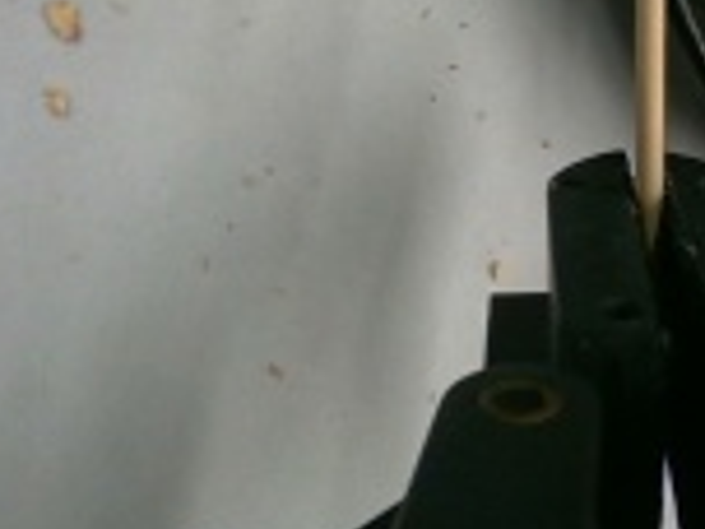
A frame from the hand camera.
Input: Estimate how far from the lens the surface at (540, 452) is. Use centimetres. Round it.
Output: ~6 cm
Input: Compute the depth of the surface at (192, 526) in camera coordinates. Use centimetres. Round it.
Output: ~12 cm
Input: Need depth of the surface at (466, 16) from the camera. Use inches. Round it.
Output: ~5 in
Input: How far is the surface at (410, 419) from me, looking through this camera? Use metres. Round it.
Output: ~0.13 m
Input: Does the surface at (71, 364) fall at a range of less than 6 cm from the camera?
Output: No
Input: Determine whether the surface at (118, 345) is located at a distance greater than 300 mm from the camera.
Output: No
